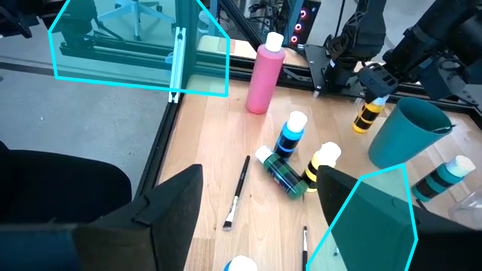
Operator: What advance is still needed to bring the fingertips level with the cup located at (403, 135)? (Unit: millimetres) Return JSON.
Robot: {"value_mm": 273}
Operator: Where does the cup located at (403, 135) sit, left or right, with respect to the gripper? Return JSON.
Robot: {"value": "right"}
